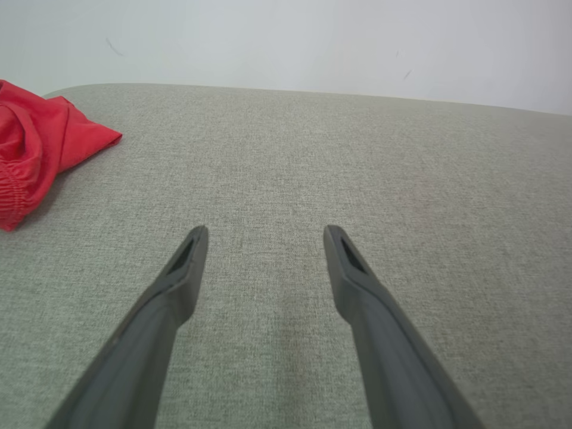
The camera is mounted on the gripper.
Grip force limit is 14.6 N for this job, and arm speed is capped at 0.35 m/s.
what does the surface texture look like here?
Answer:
It's a fine, mottled grey weave, like fabric.
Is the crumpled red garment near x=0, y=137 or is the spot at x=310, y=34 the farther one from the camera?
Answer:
The spot at x=310, y=34
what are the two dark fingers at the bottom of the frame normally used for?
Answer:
gripping and holding objects
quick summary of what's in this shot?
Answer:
Two dark gripper fingers reach over a grey fabric-like surface with a bit of red cloth at the left edge and a pale wall behind.
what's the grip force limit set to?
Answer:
The grip force limit is 14.6 N.
